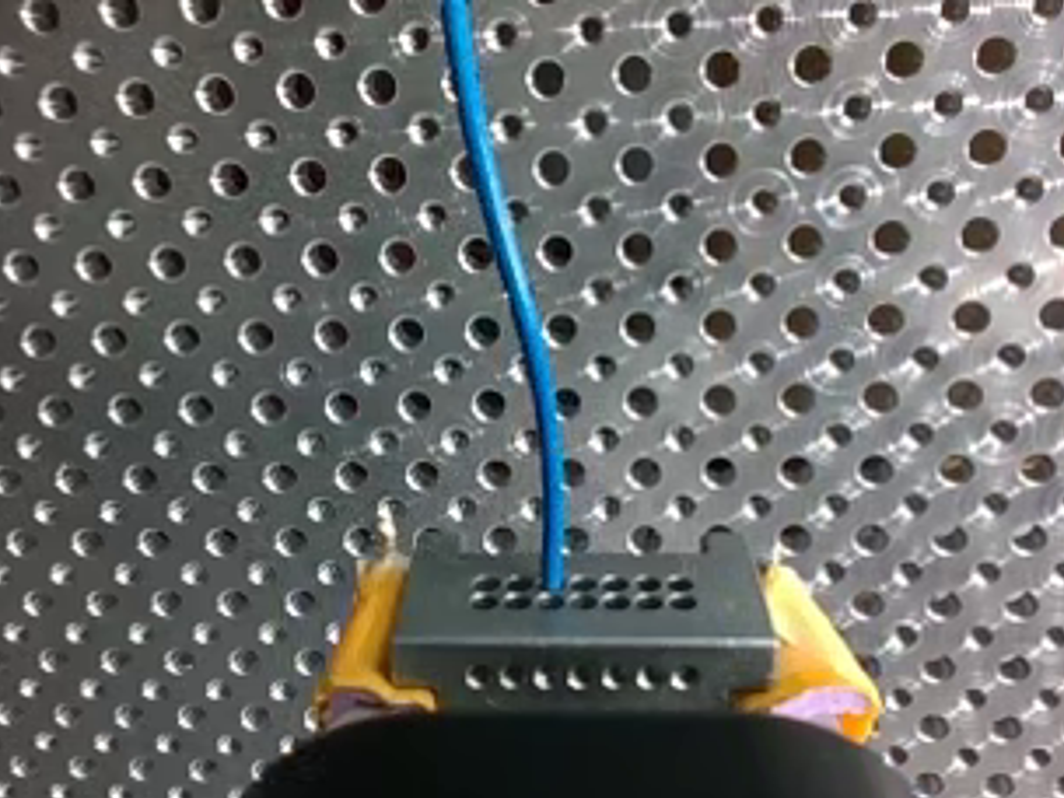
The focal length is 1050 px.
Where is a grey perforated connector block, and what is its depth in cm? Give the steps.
Position in the image: (649, 638)
Edge pixels: (397, 623), (768, 623)
Span in the image = 768 - 397 = 371 px
Physical span ≈ 4.4 cm
Depth = focal length × physical span / span in the image = 1050 × 4.4 / 371 = 12.5 cm
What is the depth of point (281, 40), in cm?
24.8
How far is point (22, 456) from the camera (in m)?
0.296
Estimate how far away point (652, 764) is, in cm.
8.5
